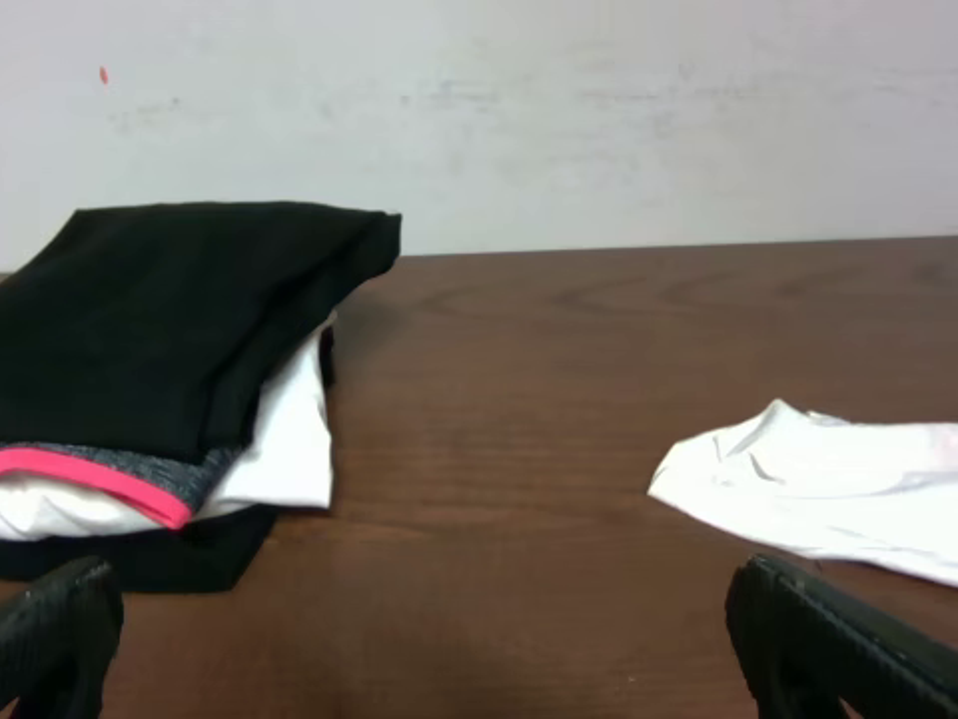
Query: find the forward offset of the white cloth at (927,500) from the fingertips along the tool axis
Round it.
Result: 18 centimeters
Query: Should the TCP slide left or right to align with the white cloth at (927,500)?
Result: Right
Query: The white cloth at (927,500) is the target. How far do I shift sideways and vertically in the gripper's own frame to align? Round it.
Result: Right by 24 centimeters, then down by 13 centimeters
